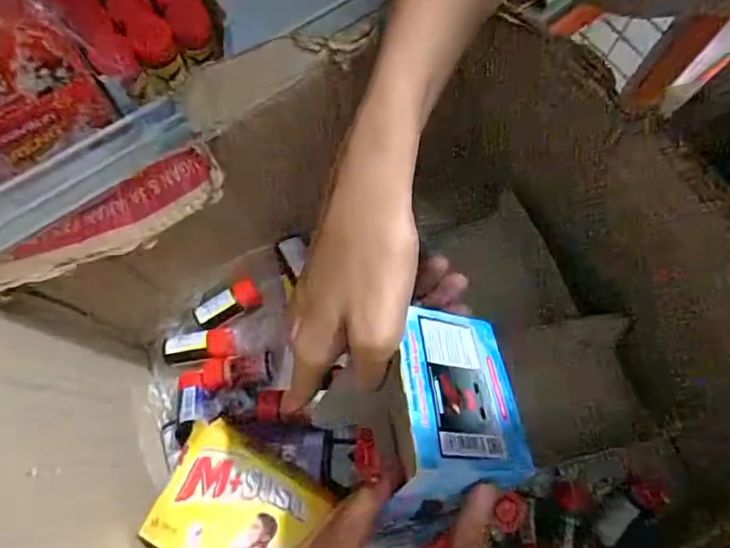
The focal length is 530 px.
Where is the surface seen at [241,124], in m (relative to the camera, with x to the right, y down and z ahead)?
(-0.073, -0.089, 0.317)

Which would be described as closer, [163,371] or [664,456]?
[664,456]

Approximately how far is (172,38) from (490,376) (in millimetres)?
268

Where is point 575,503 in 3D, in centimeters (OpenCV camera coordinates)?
(14.1, 15.4, 35.7)

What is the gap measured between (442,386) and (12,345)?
0.238 m

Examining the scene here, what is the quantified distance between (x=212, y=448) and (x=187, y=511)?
0.127 ft

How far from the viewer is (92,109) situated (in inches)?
12.30

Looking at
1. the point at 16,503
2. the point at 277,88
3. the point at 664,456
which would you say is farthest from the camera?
the point at 664,456

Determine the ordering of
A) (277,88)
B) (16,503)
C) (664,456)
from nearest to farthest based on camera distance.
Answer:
(16,503) < (277,88) < (664,456)

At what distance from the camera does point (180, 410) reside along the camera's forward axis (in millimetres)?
383

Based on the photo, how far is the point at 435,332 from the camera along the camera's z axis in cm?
24.3

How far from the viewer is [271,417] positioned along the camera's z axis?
39.8cm

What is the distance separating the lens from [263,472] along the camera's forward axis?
0.339m

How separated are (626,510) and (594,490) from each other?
0.069ft

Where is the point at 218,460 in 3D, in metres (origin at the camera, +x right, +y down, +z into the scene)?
(-0.092, 0.117, 0.335)

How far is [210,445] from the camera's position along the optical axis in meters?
0.338

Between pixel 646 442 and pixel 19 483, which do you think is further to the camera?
pixel 646 442

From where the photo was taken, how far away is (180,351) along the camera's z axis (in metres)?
0.414

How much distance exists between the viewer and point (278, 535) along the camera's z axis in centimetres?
33.0

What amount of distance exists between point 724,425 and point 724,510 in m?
0.052

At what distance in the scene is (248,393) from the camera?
403 mm

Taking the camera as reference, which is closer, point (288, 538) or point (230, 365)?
point (288, 538)

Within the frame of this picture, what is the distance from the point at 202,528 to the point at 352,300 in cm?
20.3
